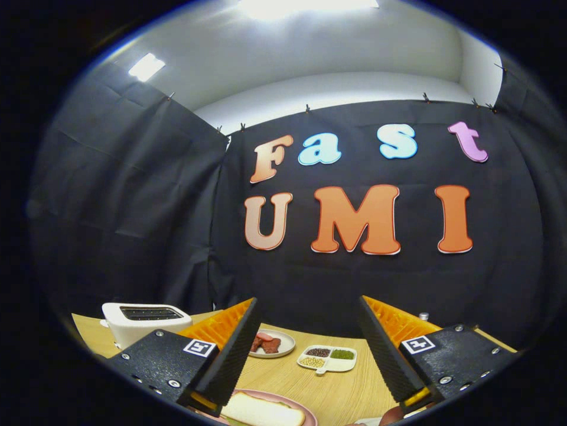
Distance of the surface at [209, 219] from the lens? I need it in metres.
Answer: 1.17 metres
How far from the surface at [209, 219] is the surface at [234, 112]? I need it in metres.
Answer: 1.44 metres
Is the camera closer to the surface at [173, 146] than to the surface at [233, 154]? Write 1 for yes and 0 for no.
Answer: 1
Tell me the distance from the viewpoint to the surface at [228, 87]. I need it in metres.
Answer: 1.77 metres
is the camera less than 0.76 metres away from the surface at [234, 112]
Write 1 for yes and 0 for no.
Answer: 0
